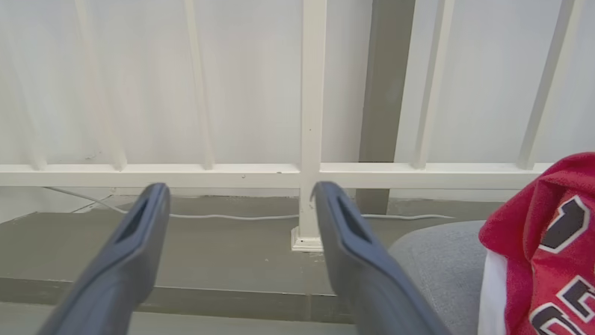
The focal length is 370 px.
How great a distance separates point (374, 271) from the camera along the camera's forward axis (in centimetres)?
8.0

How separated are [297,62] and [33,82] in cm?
67.9

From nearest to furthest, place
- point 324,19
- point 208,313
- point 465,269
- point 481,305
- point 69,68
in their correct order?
point 481,305 < point 465,269 < point 324,19 < point 208,313 < point 69,68

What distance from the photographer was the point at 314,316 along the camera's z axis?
0.72 metres

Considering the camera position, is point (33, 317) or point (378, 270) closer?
point (378, 270)

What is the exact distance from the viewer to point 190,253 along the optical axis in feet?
2.59

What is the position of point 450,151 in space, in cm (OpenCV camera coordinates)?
(36.7, -3.9, 97.5)

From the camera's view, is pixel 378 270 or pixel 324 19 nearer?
pixel 378 270

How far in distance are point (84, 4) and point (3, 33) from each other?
9.31 inches

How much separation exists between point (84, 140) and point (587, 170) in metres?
1.03

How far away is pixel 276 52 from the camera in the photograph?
2.877 feet

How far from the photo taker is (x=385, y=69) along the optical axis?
86.0 centimetres

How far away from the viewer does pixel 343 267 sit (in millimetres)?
88

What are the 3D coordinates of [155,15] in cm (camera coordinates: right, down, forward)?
(-33.6, -36.6, 82.6)

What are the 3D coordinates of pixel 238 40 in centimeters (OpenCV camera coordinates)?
(-13.9, -30.3, 86.3)

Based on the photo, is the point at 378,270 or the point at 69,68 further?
the point at 69,68

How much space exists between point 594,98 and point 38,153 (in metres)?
1.26

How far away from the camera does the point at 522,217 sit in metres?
0.30

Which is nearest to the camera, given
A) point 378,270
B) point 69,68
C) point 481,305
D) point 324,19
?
point 378,270

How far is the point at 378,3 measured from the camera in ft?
2.61

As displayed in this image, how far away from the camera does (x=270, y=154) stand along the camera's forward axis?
3.281ft

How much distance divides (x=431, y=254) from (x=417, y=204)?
0.60m

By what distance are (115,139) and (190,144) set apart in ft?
0.92
